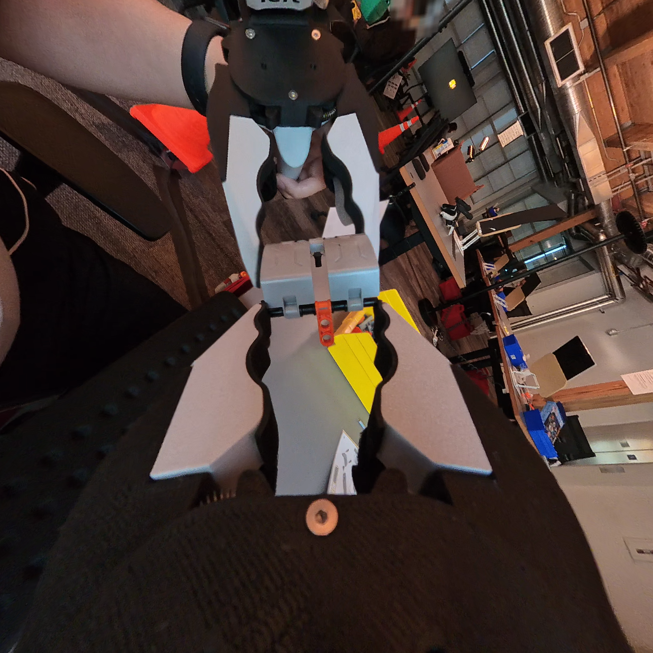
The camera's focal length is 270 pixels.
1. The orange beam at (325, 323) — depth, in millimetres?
About 146mm.
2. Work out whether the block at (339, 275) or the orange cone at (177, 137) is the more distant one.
The orange cone.
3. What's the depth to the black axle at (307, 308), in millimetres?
About 139mm.
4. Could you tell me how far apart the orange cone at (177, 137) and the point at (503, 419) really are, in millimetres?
About 1554mm.
